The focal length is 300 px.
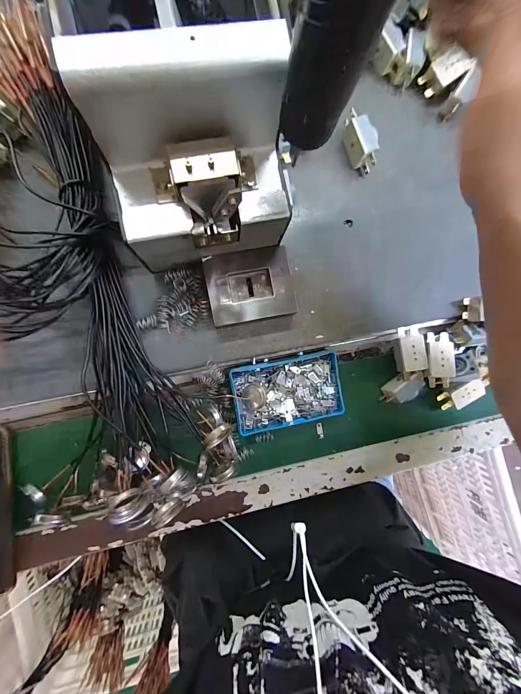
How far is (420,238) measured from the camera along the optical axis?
324 mm

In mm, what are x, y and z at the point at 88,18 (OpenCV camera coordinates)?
(-111, -211, 193)

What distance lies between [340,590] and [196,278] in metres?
0.306

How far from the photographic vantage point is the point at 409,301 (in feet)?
1.092

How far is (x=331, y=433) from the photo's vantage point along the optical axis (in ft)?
1.128

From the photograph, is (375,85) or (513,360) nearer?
(513,360)

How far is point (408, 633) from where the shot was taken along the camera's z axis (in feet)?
0.684

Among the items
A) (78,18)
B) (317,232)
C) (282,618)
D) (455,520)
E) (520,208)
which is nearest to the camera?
(520,208)

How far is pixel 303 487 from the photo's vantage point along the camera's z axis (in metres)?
0.339

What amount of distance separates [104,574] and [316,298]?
2.929 feet

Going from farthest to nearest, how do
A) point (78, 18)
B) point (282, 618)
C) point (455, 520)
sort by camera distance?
1. point (455, 520)
2. point (282, 618)
3. point (78, 18)

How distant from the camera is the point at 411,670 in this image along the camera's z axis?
188mm

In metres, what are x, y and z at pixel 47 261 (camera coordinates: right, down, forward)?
(-0.169, -0.068, 0.239)

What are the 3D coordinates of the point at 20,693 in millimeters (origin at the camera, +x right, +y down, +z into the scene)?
(-515, 743, 645)

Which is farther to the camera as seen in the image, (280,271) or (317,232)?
(317,232)

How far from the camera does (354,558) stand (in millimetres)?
289

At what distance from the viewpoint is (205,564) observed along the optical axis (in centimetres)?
33.5

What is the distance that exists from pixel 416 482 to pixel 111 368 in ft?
2.798

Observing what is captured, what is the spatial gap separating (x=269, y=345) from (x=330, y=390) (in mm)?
85

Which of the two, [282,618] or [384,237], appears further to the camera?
[384,237]

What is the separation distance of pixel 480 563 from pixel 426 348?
0.678 metres

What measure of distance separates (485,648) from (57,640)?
3.027ft

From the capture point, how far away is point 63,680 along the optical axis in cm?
72.5
